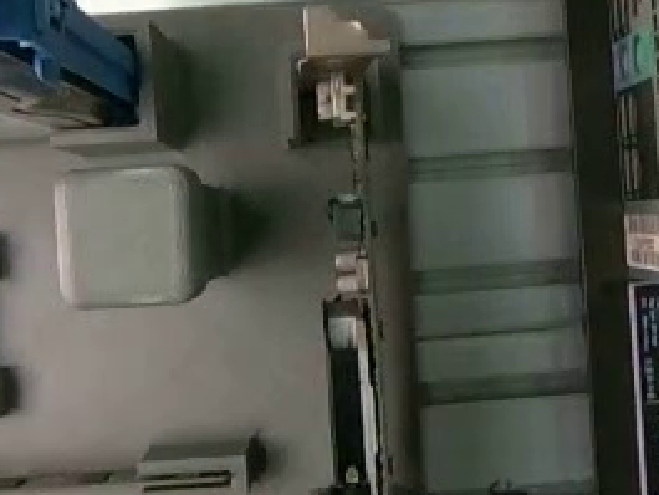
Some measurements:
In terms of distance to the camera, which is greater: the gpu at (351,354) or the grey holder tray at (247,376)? Of the two, the gpu at (351,354) and the grey holder tray at (247,376), the farther is the grey holder tray.
